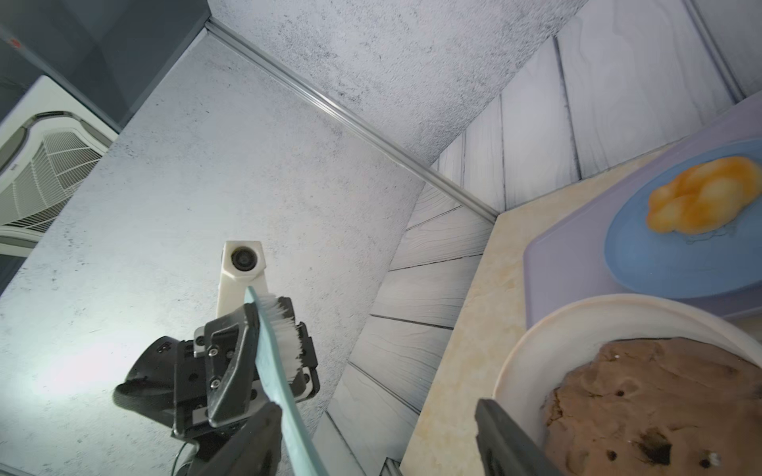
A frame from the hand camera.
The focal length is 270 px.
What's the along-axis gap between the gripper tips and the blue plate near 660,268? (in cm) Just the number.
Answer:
22.7
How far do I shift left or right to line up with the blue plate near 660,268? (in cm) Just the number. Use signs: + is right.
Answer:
34.9
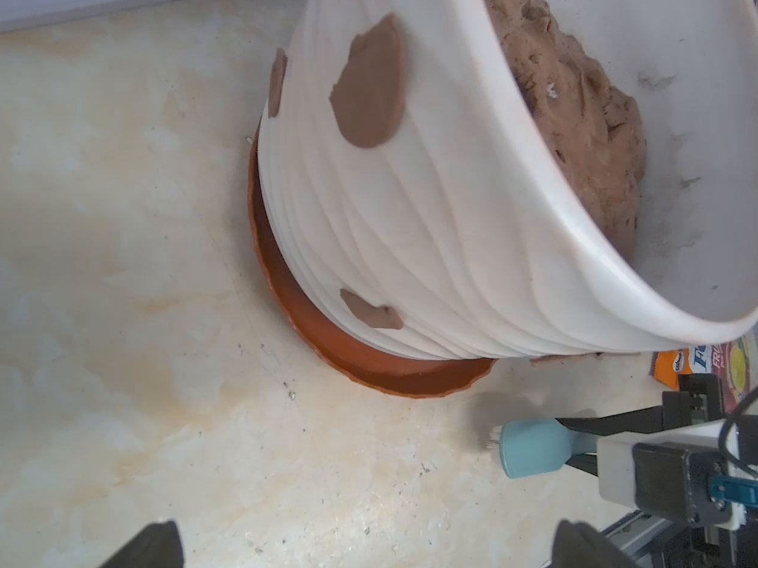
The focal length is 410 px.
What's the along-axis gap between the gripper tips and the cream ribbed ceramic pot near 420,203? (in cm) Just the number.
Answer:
5.3
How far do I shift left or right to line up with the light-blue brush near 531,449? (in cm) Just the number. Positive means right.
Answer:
12.7
